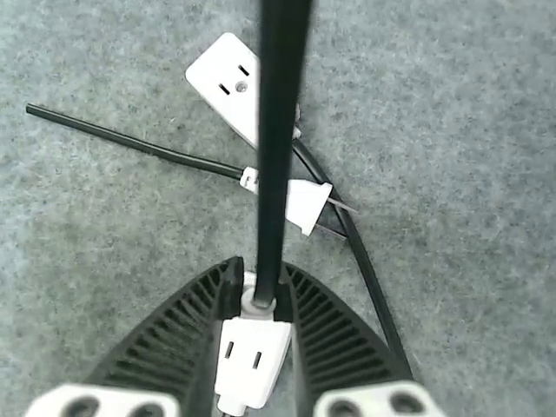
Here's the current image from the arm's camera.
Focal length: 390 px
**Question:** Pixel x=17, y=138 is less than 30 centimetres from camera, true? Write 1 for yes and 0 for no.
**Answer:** 1

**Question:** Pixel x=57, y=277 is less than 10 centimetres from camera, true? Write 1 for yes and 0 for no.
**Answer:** 0

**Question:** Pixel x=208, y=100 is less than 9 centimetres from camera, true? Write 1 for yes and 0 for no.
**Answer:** 0

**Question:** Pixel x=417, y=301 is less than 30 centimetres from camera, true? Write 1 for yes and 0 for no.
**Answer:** 1

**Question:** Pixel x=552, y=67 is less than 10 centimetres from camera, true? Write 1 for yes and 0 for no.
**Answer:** 0

